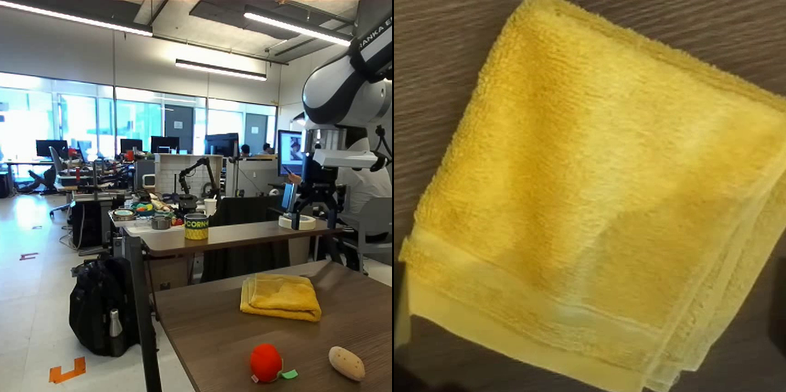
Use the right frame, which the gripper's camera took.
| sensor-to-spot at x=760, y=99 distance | 35 cm |
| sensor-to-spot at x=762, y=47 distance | 35 cm |
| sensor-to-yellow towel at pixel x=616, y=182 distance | 35 cm |
